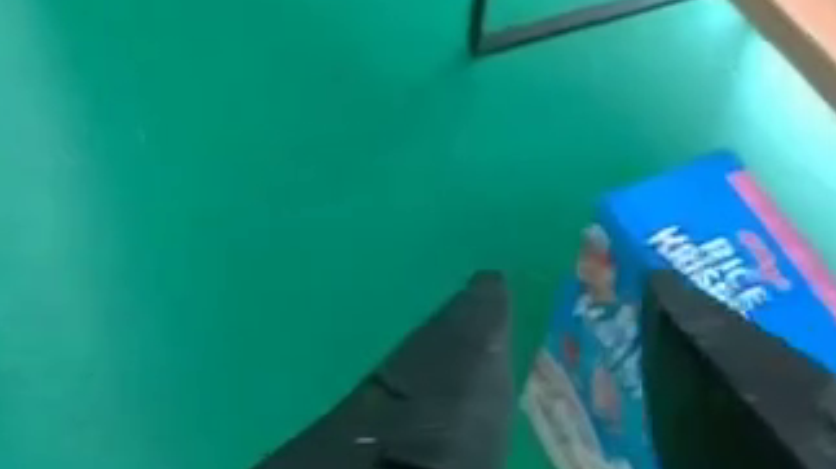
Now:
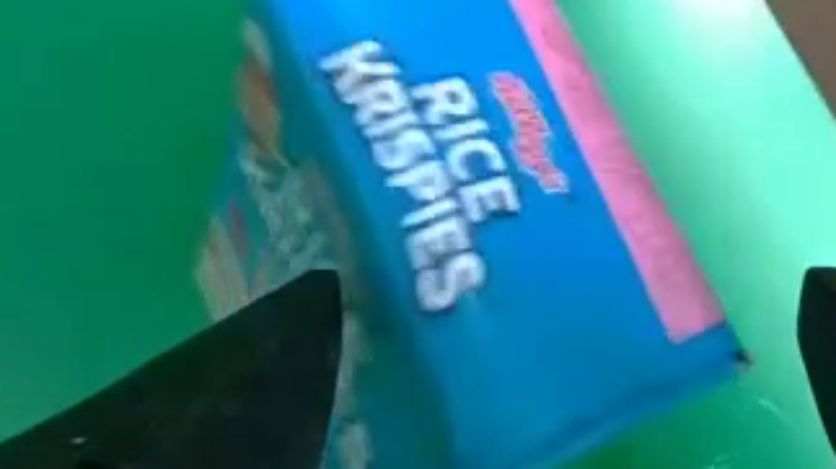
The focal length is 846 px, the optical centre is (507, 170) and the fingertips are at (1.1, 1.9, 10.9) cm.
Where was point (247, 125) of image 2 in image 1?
[584, 285]
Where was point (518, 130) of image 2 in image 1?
[759, 260]
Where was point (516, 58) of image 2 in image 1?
[748, 221]
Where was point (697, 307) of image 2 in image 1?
out of view
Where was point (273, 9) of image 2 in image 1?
[613, 216]
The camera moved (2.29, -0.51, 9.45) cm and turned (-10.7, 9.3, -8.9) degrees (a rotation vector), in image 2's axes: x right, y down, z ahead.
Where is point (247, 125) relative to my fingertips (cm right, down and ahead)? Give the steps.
Same point in image 1: (584, 285)
Lens distortion: small
Without the rotation = (584, 285) rotated by (10.7, -9.3, 8.9) degrees = (440, 126)
Shift in x = 440 - 247 = 193 px
Pixels from centre = 440 - 507 = -67 px
Depth = (focal length · move right - pixels from centre · move ahead) / shift = (846 · 2.29 - (-67) · 9.45) / 193 = (1937.34 - (-633.15)) / 193 = 2570.49 / 193 = 13.3 cm
Right of the camera = (x - centre x) · depth / focal length = (247 - 507) · 13.3 / 846 = -4.1 cm
Down from the camera = (y - centre y) · depth / focal length = (125 - 170) · 13.3 / 846 = -0.7 cm
From the fingertips = (right, down, depth) - fingertips = (-4.1, -0.7, 13.3) - (1.1, 1.9, 10.9) = (-5.2, -2.6, 2.4) cm
Between the fingers? no
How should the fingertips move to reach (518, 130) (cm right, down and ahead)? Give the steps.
Same point in image 1: (759, 260)
Lens distortion: small
Without the rotation = (759, 260) rotated by (10.7, -9.3, 8.9) degrees = (610, 128)
Shift in x = 610 - 518 = 92 px
Pixels from centre = 610 - 507 = 103 px
Depth = (focal length · move right - pixels from centre · move ahead) / shift = (846 · 2.29 - 103 · 9.45) / 92 = (1937.34 - 973.35) / 92 = 963.99 / 92 = 10.5 cm
Right of the camera = (x - centre x) · depth / focal length = (518 - 507) · 10.5 / 846 = 0.1 cm
Down from the camera = (y - centre y) · depth / focal length = (130 - 170) · 10.5 / 846 = -0.5 cm
From the fingertips = (right, down, depth) - fingertips = (0.1, -0.5, 10.5) - (1.1, 1.9, 10.9) = (-1.0, -2.4, -0.4) cm
Between the fingers? no
